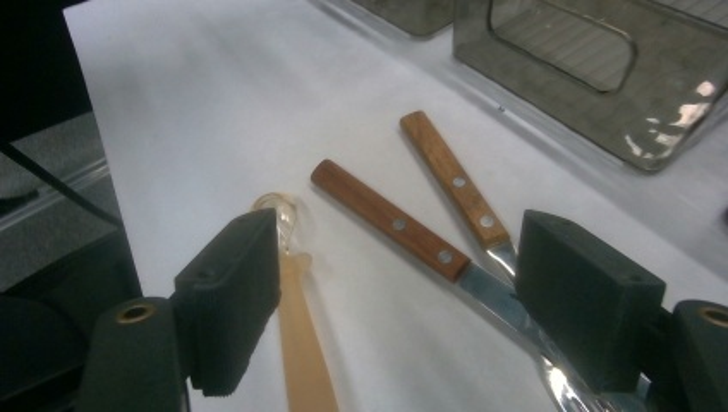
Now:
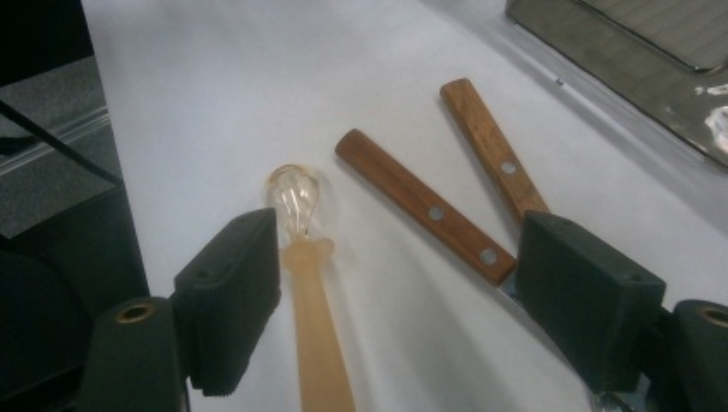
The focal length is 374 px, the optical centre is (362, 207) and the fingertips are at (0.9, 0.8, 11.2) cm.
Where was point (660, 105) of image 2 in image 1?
[584, 123]
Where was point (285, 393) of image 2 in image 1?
[272, 394]
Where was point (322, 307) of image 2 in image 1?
[303, 312]
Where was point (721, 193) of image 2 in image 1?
[640, 191]
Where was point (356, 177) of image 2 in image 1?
[329, 200]
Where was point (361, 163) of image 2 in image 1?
[333, 188]
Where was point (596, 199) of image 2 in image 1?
[536, 203]
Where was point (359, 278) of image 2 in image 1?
[336, 286]
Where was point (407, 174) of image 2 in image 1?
[373, 194]
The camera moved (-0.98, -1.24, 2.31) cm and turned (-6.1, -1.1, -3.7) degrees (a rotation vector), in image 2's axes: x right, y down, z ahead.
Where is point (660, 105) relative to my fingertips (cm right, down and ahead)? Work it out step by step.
Match in image 1: (584, 123)
Lens distortion: small
With the camera's turn undone = (584, 123) rotated by (6.1, 1.1, 3.7) degrees = (607, 94)
Parallax in x = 607 - 660 = -53 px
Pixels from centre = 607 - 362 = 245 px
Depth = (focal length * move right - pixels from centre * move ahead) / parallax = (374 * (-0.98) - 245 * 2.31) / (-53) = (-366.52 - 565.95) / (-53) = -932.47 / (-53) = 17.6 cm
Right of the camera ≈ 14.2 cm
Down from the camera ≈ -4.9 cm
Offset = (right, down, depth) - fingertips = (14.2, -4.9, 17.6) - (0.9, 0.8, 11.2) = (13.3, -5.7, 6.4) cm
Is that point where the fingertips would close? no
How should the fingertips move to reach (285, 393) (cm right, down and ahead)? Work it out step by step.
Match in image 1: (272, 394)
Lens distortion: small
With the camera's turn undone = (272, 394) rotated by (6.1, 1.1, 3.7) degrees = (273, 340)
Parallax in y = 340 - 393 = -53 px
Pixels from centre = 340 - 207 = 133 px
Depth = (focal length * move down - pixels from centre * move ahead) / parallax = (374 * (-1.24) - 133 * 2.31) / (-53) = (-463.76 - 307.23) / (-53) = -770.99 / (-53) = 14.5 cm
Right of the camera = (x - centre x) * depth / focal length = (285 - 362) * 14.5 / 374 = -3.0 cm
Down from the camera = (y - centre y) * depth / focal length = (393 - 207) * 14.5 / 374 = 7.2 cm
Offset = (right, down, depth) - fingertips = (-3.0, 7.2, 14.5) - (0.9, 0.8, 11.2) = (-3.9, 6.4, 3.3) cm
Is that point where the fingertips would close? no
